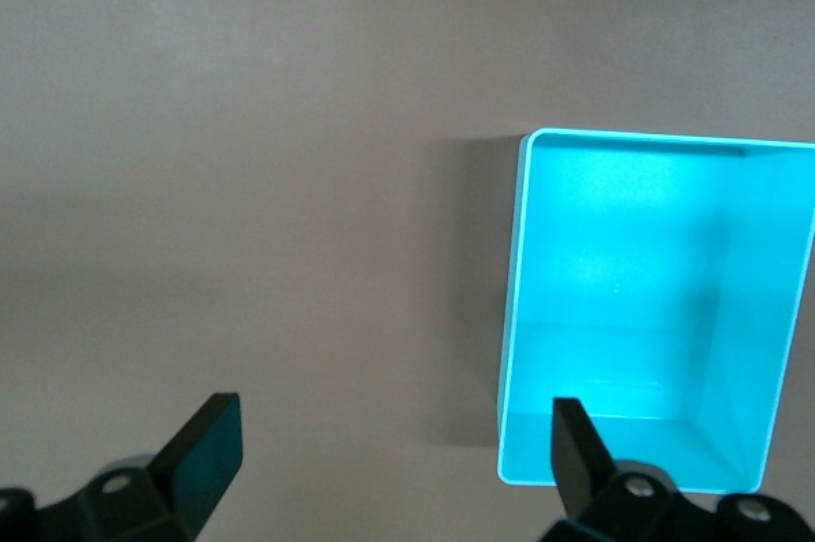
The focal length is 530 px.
* **L/R offset from the jaws to the turquoise bin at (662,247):** 23.2 cm right
* **the turquoise bin observed depth:** 50.9 cm
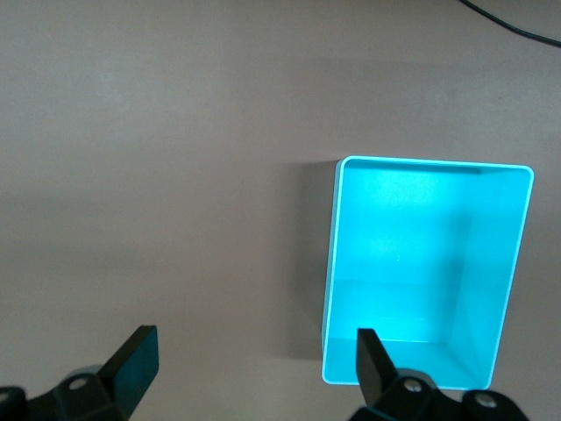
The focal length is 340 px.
* **L/R offset from the jaws to the turquoise bin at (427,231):** 23.2 cm right
* **the turquoise bin observed depth:** 50.9 cm
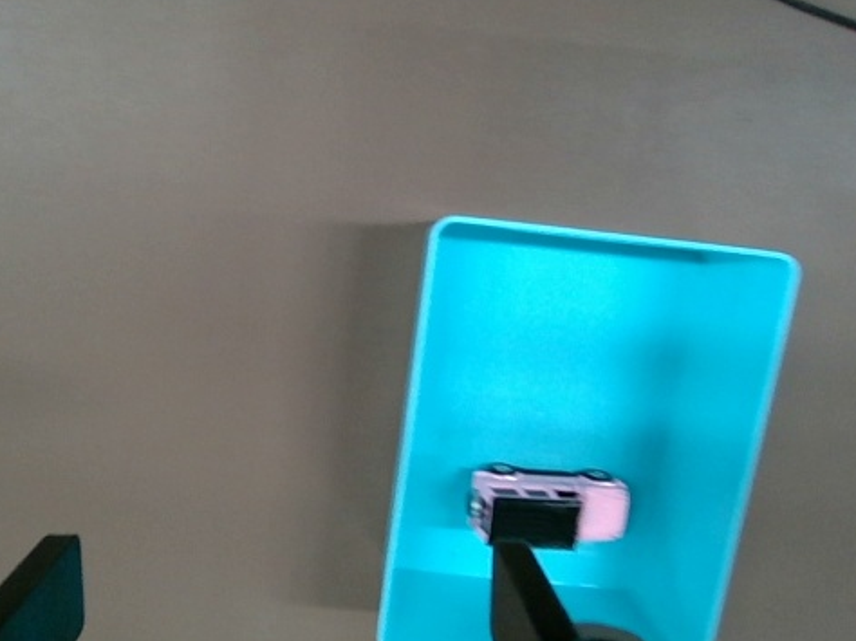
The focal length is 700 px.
* **L/R offset from the jaws to the turquoise bin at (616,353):** 23.0 cm right
* **the turquoise bin observed depth:** 54.0 cm
